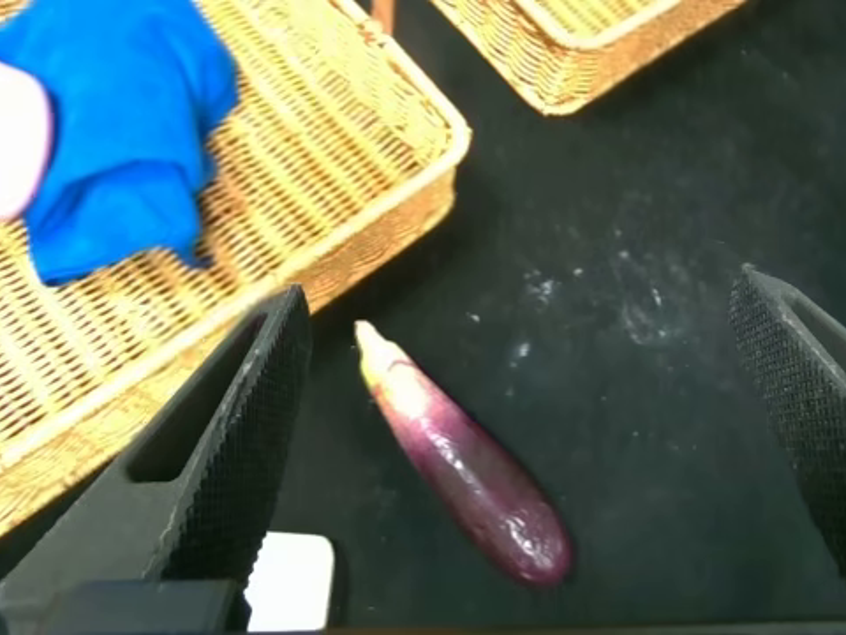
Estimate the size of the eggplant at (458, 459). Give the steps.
Real size ≈ 16.3 cm
Edges: (358, 345), (561, 577)
Apparent size = √((561 - 358)² + (577 - 345)²) = 308 px
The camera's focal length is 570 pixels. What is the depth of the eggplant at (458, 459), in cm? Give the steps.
Depth = focal length · real size / apparent size = 570 · 16.3 / 308 = 30.2 cm
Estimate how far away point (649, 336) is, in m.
0.369
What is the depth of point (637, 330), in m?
0.370
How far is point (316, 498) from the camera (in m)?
0.305
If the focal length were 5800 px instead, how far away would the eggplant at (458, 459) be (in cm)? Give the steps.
Depth = focal length · real size / apparent size = 5800 · 16.3 / 308 = 306.9 cm
